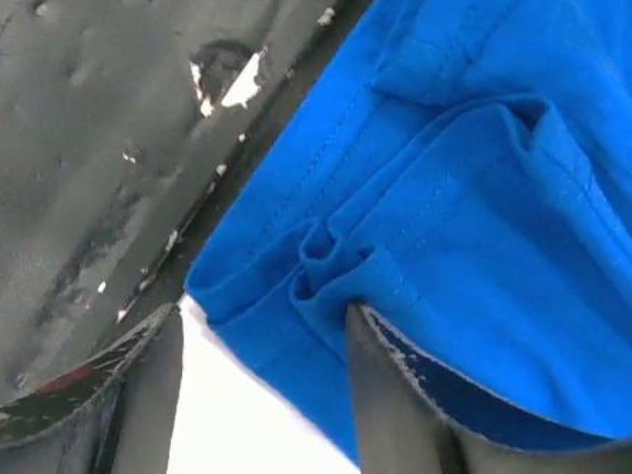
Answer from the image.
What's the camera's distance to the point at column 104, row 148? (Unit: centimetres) ~13.5 centimeters.
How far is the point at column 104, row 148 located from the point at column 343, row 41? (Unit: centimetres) ~6.8 centimeters.
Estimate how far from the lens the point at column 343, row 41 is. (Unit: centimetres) ~14.8 centimeters.
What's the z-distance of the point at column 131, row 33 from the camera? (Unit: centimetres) ~13.2 centimeters.
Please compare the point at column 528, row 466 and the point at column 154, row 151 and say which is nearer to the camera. The point at column 528, row 466.
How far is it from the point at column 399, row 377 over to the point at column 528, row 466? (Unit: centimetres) ~5.0 centimeters.
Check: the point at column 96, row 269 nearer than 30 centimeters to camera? Yes.
